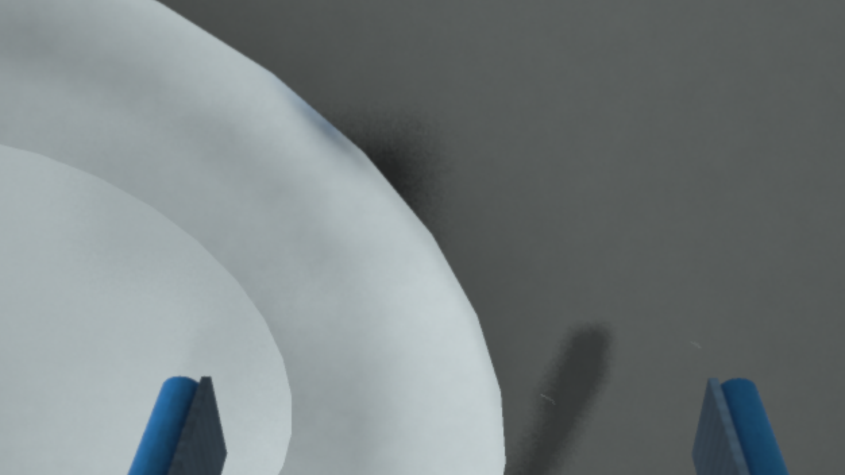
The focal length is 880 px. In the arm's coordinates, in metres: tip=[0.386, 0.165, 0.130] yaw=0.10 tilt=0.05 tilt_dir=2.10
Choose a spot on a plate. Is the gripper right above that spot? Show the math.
Plate: pixel (151, 261)
Where the gripper would land: (466, 224)
Error right in the image ≈ -0.072 m
Error up in the image ≈ -0.009 m
Image right, in the arm's axes = (cos(yaw), sin(yaw)) = (cos(0.10), sin(0.10)) = (0.995, 0.100)
Image up, in the arm's axes = (-sin(yaw), cos(yaw)) = (-0.100, 0.995)
Move = error right · image right + error up · image up = -0.072 · (0.995, 0.100) + (-0.009) · (-0.100, 0.995) = (-0.071, -0.016) m
New position = tip + move = (0.386, 0.165) + (-0.071, -0.016) = (0.315, 0.149) m
Length of the move = √((-0.071)² + (-0.016)²) = 0.073 m
Lined up (within 0.02 m)? 0.073 ≥ 0.02, so no
